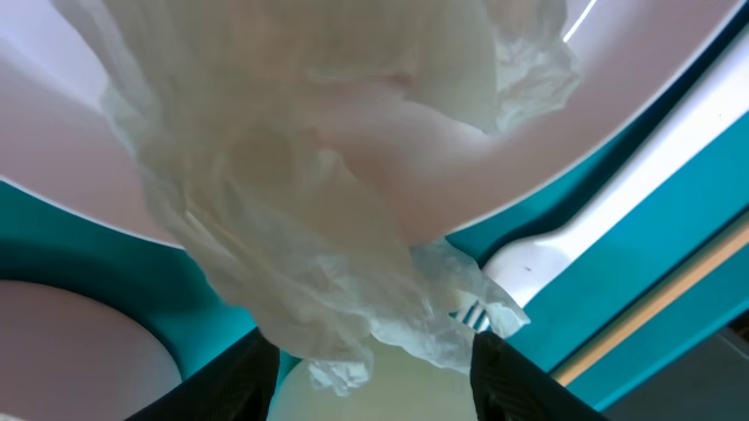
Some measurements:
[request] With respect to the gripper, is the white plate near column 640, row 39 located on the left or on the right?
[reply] Right
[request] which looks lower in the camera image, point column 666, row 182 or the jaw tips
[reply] The jaw tips
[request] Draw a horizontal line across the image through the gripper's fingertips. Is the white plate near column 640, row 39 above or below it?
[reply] Above
